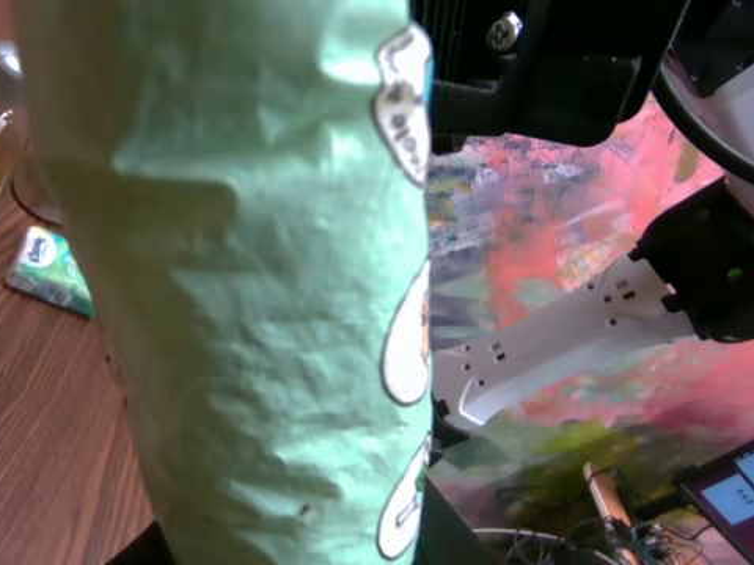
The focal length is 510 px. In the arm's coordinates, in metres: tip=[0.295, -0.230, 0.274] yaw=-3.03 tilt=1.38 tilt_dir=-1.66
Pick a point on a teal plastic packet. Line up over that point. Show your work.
Teal plastic packet: pixel (228, 112)
Spot straight below the gripper: below the picture
Offset right in the picture ≈ -0.052 m
Offset up in the picture ≈ 0.000 m
Picture right, in the arm's axes = (cos(yaw), sin(yaw)) = (cos(-3.03), sin(-3.03)) = (-0.994, -0.111)
Picture up, in the arm's axes = (-sin(yaw), cos(yaw)) = (0.111, -0.994)
Move = offset right × picture right + offset up × picture up = -0.052 × (-0.994, -0.111) + 0.000 × (0.111, -0.994) = (0.052, 0.006) m
Target = tip + move = (0.295, -0.230) + (0.052, 0.006) = (0.347, -0.224) m
Length of the move = √(0.052² + 0.006²) = 0.052 m
Lined up already (within 0.02 m)? 0.052 ≥ 0.02, so no
